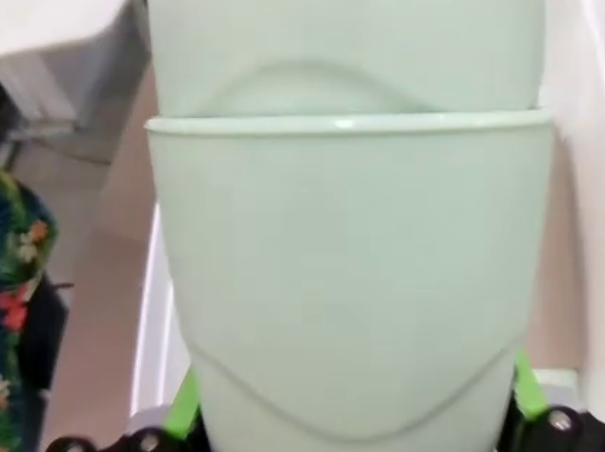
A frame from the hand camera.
More than 20 cm between the camera and point (530, 371)?
No
Say the depth of point (506, 142). In centimeters, please.
6.5
What distance is point (315, 380) from the camera at (centimeters)?
7.6
